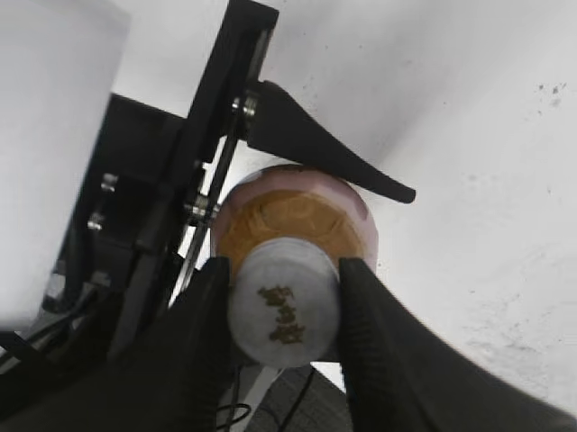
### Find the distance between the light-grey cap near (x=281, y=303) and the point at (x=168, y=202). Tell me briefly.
Around 4.8 centimetres, point to point.

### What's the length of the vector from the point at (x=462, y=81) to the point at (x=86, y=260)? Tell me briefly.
Straight line: 26.1 centimetres.

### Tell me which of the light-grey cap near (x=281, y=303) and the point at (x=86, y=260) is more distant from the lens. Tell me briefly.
The point at (x=86, y=260) is further.

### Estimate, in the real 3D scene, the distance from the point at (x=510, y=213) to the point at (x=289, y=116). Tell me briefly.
Around 22.7 centimetres.

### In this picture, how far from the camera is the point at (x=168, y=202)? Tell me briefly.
12.9 centimetres from the camera.

